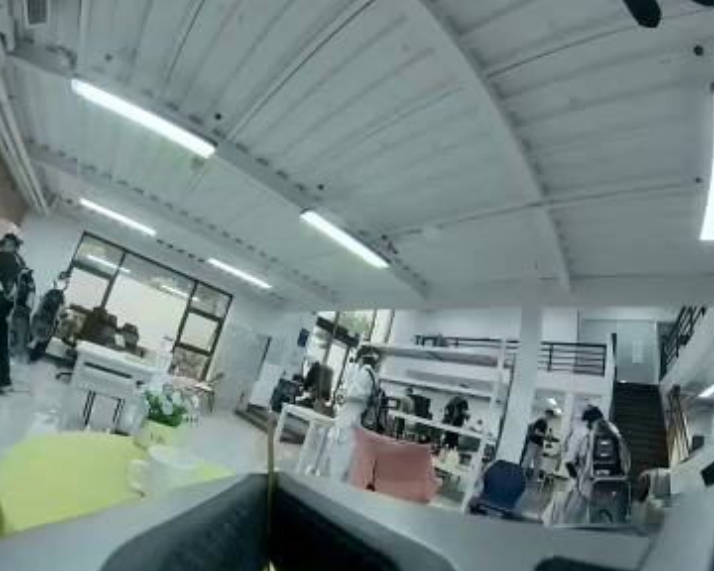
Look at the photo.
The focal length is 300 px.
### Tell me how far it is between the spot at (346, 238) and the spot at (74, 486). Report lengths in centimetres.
roughly 314.0 centimetres

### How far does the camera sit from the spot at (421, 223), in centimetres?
roughly 353.2 centimetres

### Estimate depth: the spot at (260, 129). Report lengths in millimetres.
roughly 2542 millimetres

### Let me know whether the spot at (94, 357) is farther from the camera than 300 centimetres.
nope

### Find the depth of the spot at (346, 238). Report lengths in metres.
roughly 3.292 metres

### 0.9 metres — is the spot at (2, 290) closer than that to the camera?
nope

